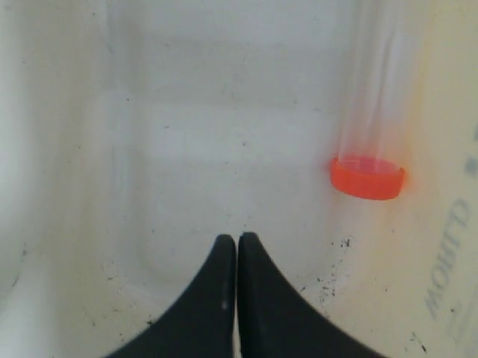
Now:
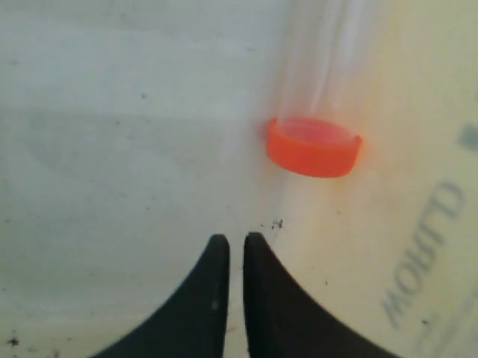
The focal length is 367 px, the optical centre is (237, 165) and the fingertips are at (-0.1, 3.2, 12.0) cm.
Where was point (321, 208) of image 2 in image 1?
[378, 228]
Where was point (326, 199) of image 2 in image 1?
[380, 220]
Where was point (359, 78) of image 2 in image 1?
[399, 125]
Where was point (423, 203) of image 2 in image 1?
[446, 217]
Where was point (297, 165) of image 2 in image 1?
[354, 190]
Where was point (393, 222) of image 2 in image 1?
[427, 234]
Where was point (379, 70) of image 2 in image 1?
[414, 119]
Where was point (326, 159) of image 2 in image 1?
[377, 185]
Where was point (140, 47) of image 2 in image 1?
[244, 113]
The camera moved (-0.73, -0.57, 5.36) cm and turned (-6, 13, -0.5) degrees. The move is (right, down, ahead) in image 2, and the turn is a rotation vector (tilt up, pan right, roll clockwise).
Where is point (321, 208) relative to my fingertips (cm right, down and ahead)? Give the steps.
In image 1: (378, 228)
Lens distortion: small
With the camera's turn undone = (378, 228) rotated by (6, -13, 0.5) degrees = (287, 187)
Disparity in x = 287 - 321 = -34 px
Pixels from centre = 287 - 237 = 50 px
Depth = (focal length × move right - pixels from centre × move ahead) / disparity = (367 × (-0.73) - 50 × 5.36) / (-34) = (-267.91 - 268) / (-34) = -535.91 / (-34) = 15.8 cm
Right of the camera = (x - centre x) × depth / focal length = (321 - 237) × 15.8 / 367 = 3.6 cm
Down from the camera = (y - centre y) × depth / focal length = (208 - 165) × 15.8 / 367 = 1.9 cm
From the fingertips = (right, down, depth) - fingertips = (3.6, 1.9, 15.8) - (-0.1, 3.2, 12.0) = (3.7, -1.3, 3.8) cm
Is that point where the fingertips would close? no
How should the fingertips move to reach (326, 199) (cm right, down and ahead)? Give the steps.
In image 1: (380, 220)
Lens distortion: small
With the camera's turn undone = (380, 220) rotated by (6, -13, 0.5) degrees = (289, 180)
Disparity in x = 289 - 326 = -37 px
Pixels from centre = 289 - 237 = 52 px
Depth = (focal length × move right - pixels from centre × move ahead) / disparity = (367 × (-0.73) - 52 × 5.36) / (-37) = (-267.91 - 278.72) / (-37) = -546.63 / (-37) = 14.8 cm
Right of the camera = (x - centre x) × depth / focal length = (326 - 237) × 14.8 / 367 = 3.6 cm
Down from the camera = (y - centre y) × depth / focal length = (199 - 165) × 14.8 / 367 = 1.4 cm
From the fingertips = (right, down, depth) - fingertips = (3.6, 1.4, 14.8) - (-0.1, 3.2, 12.0) = (3.7, -1.8, 2.8) cm
Is that point where the fingertips would close? no
